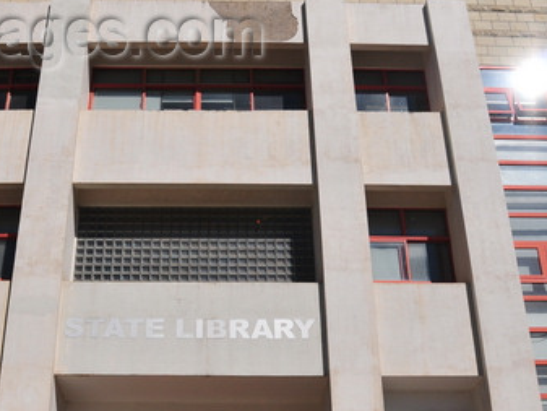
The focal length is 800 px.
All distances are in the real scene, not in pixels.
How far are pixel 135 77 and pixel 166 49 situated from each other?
1080 mm

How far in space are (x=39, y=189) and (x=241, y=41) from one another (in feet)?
21.0

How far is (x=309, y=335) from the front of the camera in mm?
16396

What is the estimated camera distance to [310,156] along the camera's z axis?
1860 cm

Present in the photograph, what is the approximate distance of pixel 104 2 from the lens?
20.7 meters

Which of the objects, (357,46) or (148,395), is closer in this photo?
(148,395)

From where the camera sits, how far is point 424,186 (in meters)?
18.5

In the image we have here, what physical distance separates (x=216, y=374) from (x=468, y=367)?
16.6 feet

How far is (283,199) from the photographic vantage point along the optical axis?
18704mm

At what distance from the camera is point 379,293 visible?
55.9ft

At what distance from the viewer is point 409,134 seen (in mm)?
19162

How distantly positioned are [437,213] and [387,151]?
6.16 ft

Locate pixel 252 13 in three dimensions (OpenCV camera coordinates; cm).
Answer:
(-56, -484, 2061)

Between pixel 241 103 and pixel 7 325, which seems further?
pixel 241 103

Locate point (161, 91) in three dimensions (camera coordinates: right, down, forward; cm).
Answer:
(-285, -288, 2034)

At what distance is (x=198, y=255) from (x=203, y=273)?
1.63 feet

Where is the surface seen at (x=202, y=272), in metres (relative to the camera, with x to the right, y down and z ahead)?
(-1.60, 1.49, 17.81)

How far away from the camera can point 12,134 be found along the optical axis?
18.6 meters

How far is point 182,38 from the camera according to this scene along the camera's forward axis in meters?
20.1

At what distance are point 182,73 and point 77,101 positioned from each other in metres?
3.10

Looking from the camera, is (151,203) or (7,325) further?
(151,203)
